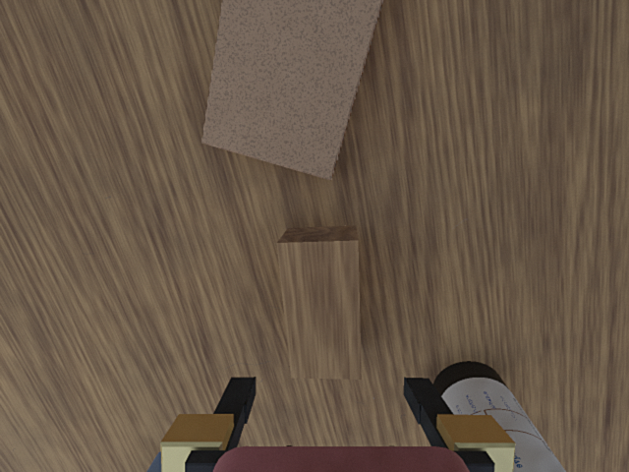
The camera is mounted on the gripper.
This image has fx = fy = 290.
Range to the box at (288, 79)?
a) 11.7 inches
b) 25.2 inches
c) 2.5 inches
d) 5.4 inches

d

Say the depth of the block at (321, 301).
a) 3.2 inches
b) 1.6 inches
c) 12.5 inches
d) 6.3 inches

d

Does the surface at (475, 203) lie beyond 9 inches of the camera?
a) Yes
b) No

b

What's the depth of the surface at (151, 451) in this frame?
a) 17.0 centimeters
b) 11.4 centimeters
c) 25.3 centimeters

c

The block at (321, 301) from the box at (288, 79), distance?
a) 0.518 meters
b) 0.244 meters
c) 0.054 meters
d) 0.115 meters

d

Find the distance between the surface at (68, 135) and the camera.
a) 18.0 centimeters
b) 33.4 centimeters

a

